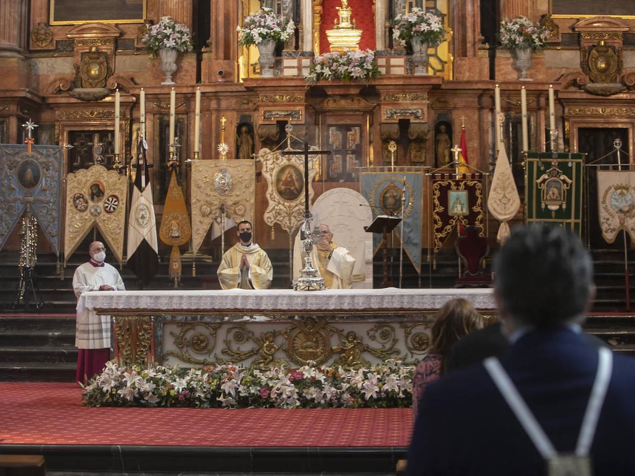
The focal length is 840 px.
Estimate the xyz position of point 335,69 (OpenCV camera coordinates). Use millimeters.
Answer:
(285, -2720, 13590)

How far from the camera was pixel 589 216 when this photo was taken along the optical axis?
1464cm

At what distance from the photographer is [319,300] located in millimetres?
8462

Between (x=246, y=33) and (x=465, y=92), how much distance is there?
3.85 meters

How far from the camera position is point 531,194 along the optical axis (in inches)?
508

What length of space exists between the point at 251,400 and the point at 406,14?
8077mm

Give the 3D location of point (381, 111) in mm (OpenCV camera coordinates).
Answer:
(1048, -2084, 13895)

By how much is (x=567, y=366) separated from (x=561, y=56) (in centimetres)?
1444

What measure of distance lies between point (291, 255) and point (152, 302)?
15.6 feet

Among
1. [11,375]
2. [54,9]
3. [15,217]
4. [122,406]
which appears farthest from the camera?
[54,9]

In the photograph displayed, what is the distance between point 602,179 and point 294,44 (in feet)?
18.3

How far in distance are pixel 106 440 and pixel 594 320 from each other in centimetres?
694

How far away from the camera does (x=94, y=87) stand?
50.2 feet

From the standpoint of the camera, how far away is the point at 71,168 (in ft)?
50.2

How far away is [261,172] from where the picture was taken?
46.0 feet

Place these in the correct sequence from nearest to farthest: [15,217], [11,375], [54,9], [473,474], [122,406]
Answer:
[473,474]
[122,406]
[11,375]
[15,217]
[54,9]

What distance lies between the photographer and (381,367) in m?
8.43

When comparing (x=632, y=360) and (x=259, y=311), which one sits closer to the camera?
(x=632, y=360)

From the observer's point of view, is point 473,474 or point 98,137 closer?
point 473,474

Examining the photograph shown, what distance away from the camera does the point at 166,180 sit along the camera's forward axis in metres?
14.7

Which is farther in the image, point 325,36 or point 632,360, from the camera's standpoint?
point 325,36

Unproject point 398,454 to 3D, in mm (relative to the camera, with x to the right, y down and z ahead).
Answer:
(584, 1565, 6120)

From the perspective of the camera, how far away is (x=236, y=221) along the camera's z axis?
13206 millimetres
